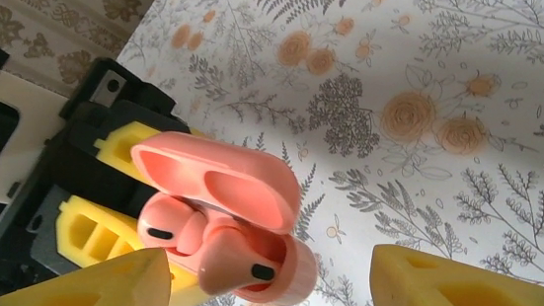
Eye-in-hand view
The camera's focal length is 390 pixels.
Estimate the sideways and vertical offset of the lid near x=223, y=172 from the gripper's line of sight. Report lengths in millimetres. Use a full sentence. The alignment correction needed for the lid near x=223, y=172 in the end effector's frame is 12 millimetres to the left and 16 millimetres up.
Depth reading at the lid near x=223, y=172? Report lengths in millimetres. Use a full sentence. Judging by eye, the lid near x=223, y=172 is 101 millimetres from the camera.
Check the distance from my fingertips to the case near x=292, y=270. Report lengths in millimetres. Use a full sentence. From the fingertips, the distance to the case near x=292, y=270 comes to 12 millimetres.
